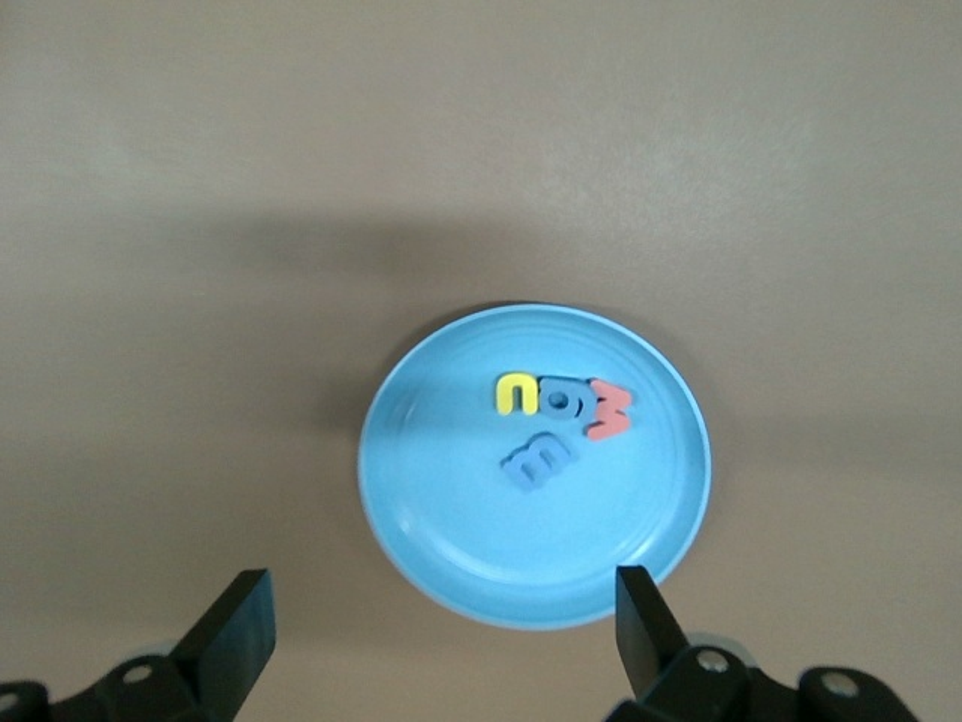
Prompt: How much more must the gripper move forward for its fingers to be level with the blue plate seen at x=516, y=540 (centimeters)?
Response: 18.7 centimeters

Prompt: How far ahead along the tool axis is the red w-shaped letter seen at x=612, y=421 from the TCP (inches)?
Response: 6.6 inches

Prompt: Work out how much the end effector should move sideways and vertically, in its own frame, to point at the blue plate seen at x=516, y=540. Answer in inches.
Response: 1.3 inches to the right and 2.8 inches down

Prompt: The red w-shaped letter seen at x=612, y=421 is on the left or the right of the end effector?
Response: Right

